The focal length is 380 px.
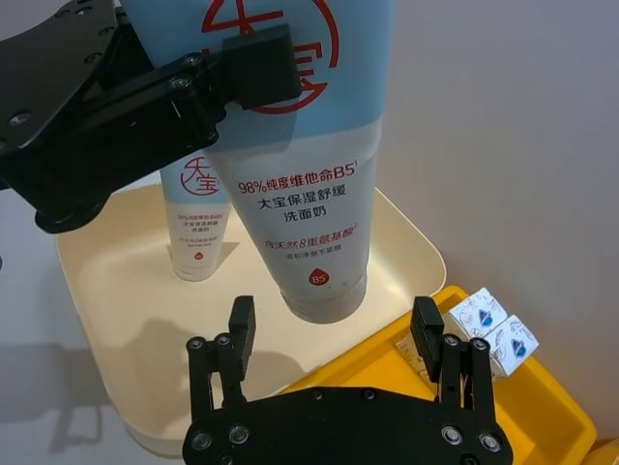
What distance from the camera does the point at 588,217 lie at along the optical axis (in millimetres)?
306

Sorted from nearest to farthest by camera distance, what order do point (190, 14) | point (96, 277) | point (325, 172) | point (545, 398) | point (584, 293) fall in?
point (190, 14) → point (325, 172) → point (584, 293) → point (545, 398) → point (96, 277)

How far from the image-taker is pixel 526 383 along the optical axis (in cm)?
37.3

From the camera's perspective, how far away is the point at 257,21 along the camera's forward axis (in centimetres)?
9.9

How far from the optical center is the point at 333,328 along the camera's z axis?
421 mm

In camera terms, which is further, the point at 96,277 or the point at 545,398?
the point at 96,277

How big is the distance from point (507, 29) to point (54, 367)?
48.7cm

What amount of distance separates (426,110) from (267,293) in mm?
262

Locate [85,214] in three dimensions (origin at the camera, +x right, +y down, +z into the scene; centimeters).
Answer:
(-6.4, -0.5, 10.8)

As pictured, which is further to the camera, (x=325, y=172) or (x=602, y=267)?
(x=602, y=267)

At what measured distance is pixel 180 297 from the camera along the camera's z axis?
1.324ft

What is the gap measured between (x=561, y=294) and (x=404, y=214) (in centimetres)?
18.3

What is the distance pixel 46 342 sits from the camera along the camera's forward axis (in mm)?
345

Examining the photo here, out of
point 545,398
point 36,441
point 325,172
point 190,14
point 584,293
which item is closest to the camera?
point 190,14

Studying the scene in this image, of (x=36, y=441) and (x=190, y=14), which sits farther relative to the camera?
(x=36, y=441)

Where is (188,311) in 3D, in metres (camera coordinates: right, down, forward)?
(-0.128, 0.082, 0.395)

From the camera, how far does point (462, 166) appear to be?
38.2 cm

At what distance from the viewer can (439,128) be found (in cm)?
39.2

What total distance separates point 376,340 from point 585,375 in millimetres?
194

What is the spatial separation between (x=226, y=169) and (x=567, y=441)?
0.395m

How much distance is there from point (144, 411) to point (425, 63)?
0.420m

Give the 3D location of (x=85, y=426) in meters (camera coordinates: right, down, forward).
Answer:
(-0.184, 0.158, 0.307)

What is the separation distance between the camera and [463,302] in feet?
1.162
